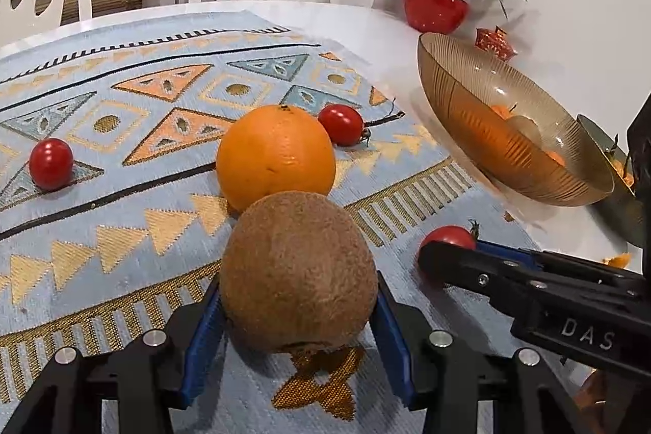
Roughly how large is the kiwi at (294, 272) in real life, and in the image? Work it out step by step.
Physical span: about 4.9 cm
Edges: (219, 272), (376, 272)
Span in the image = 376 - 219 = 157 px
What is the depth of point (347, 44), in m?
0.389
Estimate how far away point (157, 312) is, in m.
0.116
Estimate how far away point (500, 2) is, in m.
0.520
